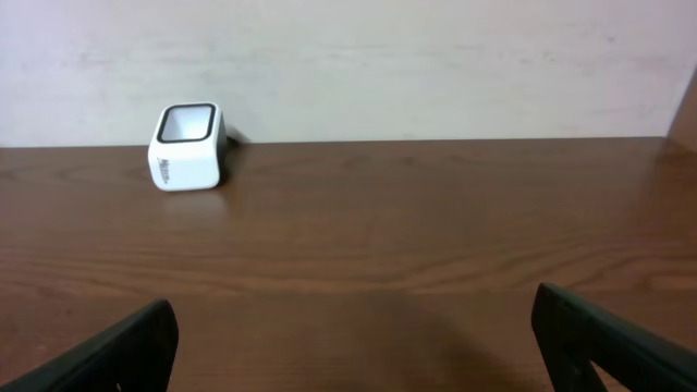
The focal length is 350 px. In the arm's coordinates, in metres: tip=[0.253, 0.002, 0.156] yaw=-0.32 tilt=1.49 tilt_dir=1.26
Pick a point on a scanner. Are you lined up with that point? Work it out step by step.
Scanner: at (187, 147)
Where the gripper would land if lowered vertically: below the picture
Gap right in the picture ~ -0.209 m
Gap up in the picture ~ 0.361 m
Picture right, in the arm's axes = (cos(yaw), sin(yaw)) = (cos(-0.32), sin(-0.32)) = (0.949, -0.315)
Picture up, in the arm's axes = (-sin(yaw), cos(yaw)) = (0.315, 0.949)
Move = gap right * picture right + gap up * picture up = -0.209 * (0.949, -0.315) + 0.361 * (0.315, 0.949) = (-0.085, 0.408) m
New position = tip + move = (0.253, 0.002) + (-0.085, 0.408) = (0.168, 0.410) m
Distance to move = sqrt((-0.085)**2 + 0.408**2) = 0.417 m
Lined up (within 0.02 m)? 0.417 >= 0.02, so no
